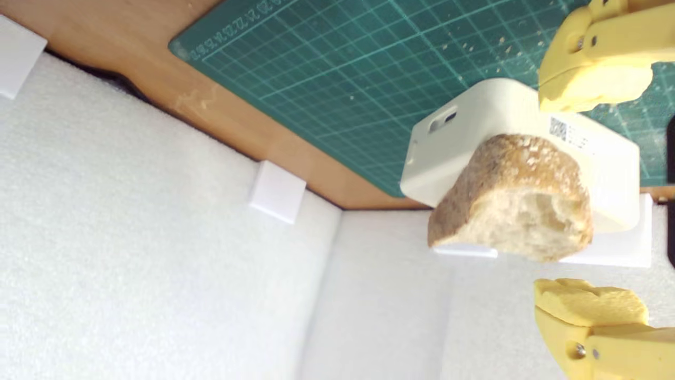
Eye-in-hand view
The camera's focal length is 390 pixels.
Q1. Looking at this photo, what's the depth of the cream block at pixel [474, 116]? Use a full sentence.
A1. The camera is separated from the cream block at pixel [474, 116] by 0.260 m.

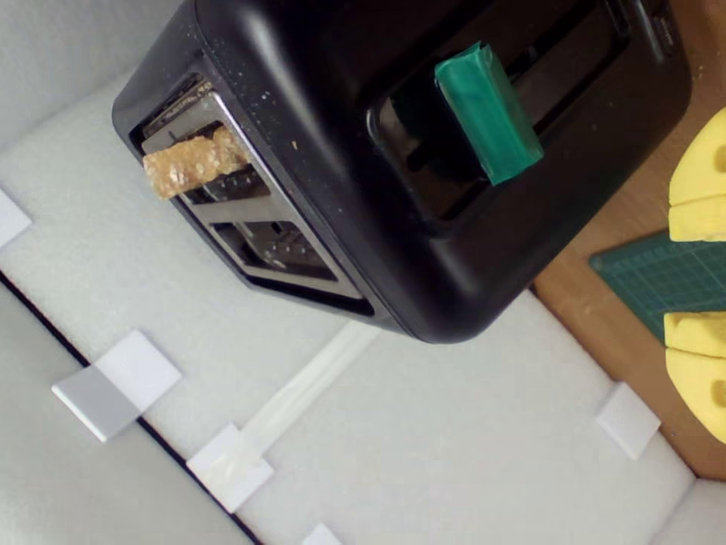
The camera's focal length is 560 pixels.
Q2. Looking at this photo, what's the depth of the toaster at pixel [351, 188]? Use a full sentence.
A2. The camera is separated from the toaster at pixel [351, 188] by 0.271 m.

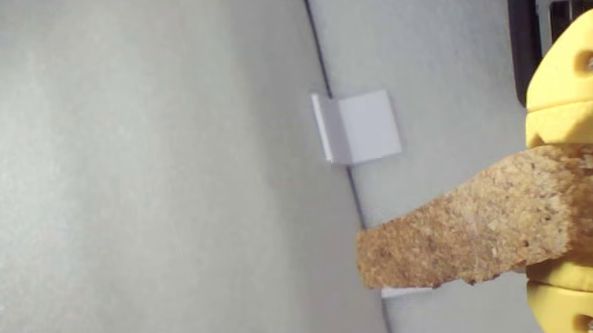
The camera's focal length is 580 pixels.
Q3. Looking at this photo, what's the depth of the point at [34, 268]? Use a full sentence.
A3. The camera is separated from the point at [34, 268] by 0.365 m.

